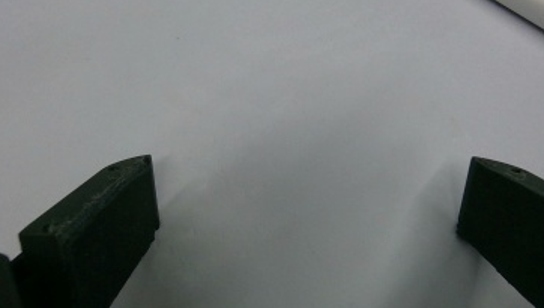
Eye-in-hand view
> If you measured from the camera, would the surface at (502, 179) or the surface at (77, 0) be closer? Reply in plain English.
It's the surface at (502, 179).
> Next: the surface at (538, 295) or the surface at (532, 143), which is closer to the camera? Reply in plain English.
The surface at (538, 295) is closer.
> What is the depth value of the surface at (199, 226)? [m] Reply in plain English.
0.103 m.
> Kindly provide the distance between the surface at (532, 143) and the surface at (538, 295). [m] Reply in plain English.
Straight line: 0.068 m.
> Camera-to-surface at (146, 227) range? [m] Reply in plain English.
Its depth is about 0.086 m.
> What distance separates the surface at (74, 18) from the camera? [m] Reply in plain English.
It's roughly 0.143 m from the lens.
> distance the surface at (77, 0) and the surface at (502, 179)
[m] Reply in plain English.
Best guess: 0.177 m.
